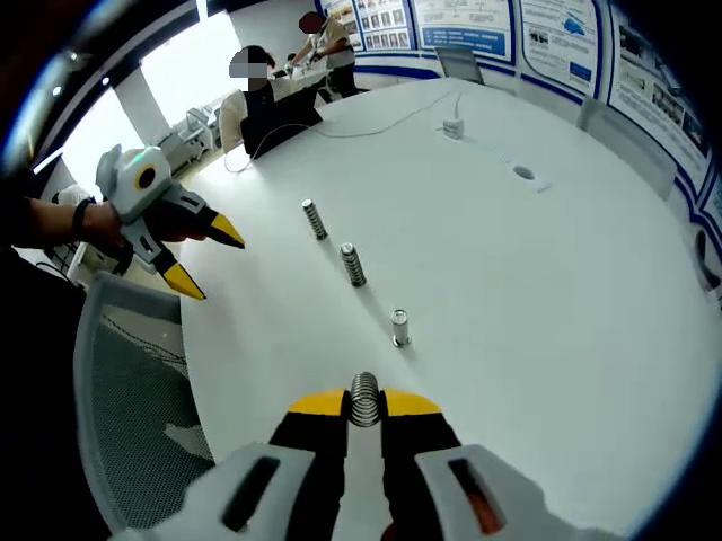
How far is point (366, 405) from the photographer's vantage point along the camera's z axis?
104 mm

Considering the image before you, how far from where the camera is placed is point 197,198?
0.213 metres

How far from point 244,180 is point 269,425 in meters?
0.482

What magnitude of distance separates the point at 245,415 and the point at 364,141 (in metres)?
0.502

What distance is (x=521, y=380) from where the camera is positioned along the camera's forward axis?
16.9cm

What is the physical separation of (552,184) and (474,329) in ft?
1.042

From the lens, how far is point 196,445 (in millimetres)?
180

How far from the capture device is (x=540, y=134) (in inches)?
15.47

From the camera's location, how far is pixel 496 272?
0.231 metres

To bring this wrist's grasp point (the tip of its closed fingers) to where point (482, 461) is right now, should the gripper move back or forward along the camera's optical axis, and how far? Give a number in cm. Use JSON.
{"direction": "back", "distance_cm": 8.1}

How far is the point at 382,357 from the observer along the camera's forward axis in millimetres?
208

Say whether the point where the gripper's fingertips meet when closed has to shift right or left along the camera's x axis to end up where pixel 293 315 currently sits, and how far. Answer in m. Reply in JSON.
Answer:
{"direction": "left", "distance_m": 0.081}

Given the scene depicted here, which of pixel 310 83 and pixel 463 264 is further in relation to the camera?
pixel 310 83

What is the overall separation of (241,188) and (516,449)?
59.9 cm

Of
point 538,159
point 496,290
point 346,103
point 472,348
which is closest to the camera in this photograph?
point 472,348

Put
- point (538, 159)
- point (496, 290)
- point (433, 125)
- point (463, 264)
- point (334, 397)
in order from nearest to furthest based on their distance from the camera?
1. point (334, 397)
2. point (496, 290)
3. point (463, 264)
4. point (538, 159)
5. point (433, 125)

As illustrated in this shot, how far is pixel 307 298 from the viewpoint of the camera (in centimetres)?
25.5

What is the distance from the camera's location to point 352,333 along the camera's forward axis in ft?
0.738

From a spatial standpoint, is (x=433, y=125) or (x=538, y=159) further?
(x=433, y=125)

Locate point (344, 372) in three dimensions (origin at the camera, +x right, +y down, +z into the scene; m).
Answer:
(-0.019, 0.085, 0.206)

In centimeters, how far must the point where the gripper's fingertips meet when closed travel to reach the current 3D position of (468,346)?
11.6

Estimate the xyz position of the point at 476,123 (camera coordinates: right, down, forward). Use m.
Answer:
(0.264, -0.372, 0.431)

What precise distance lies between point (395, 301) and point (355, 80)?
4.125 meters

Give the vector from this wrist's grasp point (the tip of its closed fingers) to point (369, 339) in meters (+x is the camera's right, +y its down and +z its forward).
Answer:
(0.000, -0.005, 0.093)

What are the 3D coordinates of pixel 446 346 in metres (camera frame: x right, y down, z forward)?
(0.073, 0.061, 0.202)

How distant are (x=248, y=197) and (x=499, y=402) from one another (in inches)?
19.44

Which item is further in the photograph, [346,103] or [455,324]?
[346,103]
